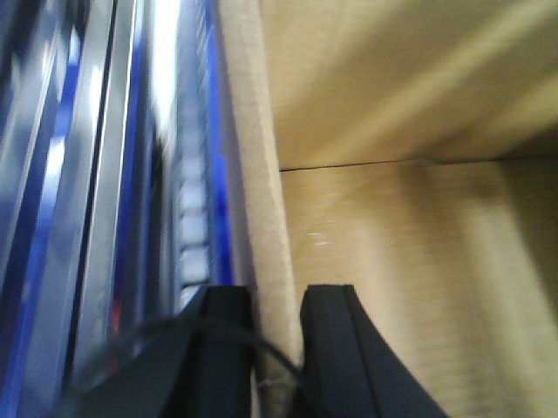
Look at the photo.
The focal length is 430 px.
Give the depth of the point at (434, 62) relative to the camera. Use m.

about 0.232 m

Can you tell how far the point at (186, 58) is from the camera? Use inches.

about 19.2 in

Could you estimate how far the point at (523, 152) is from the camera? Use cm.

about 35.7 cm

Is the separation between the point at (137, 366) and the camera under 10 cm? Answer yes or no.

yes

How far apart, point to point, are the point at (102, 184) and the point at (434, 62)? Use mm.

about 290 mm

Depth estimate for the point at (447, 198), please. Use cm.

about 34.3 cm

